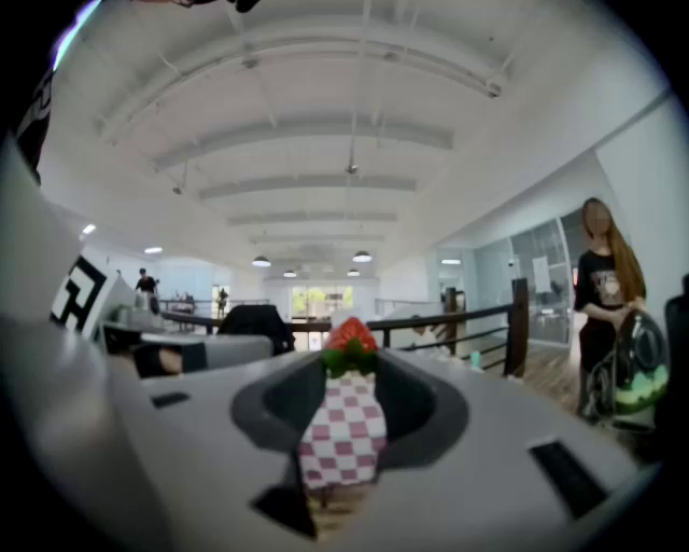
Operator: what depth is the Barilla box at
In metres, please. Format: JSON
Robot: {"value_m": null}
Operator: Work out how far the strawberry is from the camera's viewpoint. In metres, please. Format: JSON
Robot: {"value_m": 0.10}
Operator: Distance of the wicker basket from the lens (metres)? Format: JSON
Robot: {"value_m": null}
